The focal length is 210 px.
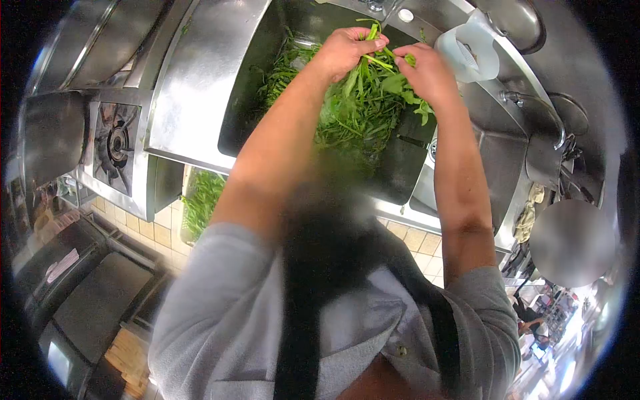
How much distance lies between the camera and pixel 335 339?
145 millimetres

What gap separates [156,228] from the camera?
129.9 cm

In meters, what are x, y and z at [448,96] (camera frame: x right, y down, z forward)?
(0.191, -0.155, 0.233)

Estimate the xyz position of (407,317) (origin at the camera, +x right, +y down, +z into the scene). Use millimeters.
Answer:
(86, 116, 166)

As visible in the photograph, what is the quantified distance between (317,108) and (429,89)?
0.17m

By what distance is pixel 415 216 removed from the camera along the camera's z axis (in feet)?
1.71

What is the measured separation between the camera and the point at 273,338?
0.425ft

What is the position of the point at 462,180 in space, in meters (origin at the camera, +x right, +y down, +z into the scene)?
(0.212, -0.031, 0.251)

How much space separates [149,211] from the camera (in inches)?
19.56

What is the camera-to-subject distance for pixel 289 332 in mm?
145

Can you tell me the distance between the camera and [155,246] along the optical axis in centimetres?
138.2

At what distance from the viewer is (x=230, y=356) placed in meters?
0.11

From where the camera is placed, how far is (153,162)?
0.46 m
